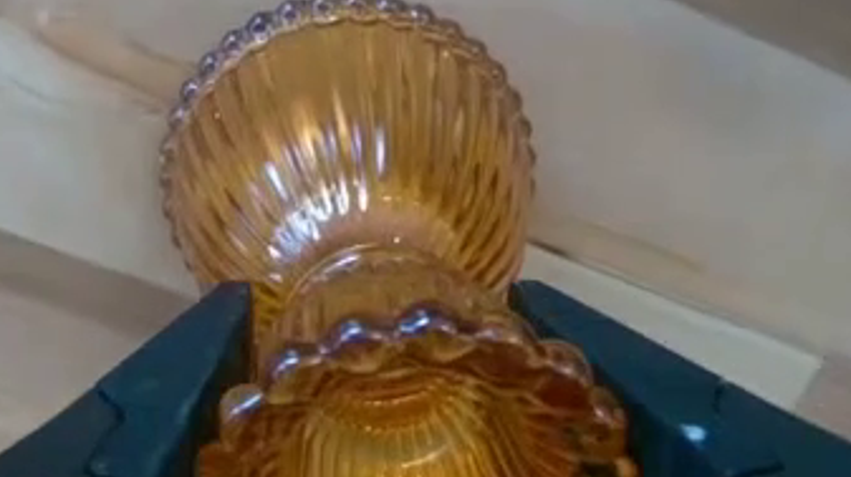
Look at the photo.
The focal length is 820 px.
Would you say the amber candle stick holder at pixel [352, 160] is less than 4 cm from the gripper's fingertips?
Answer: yes
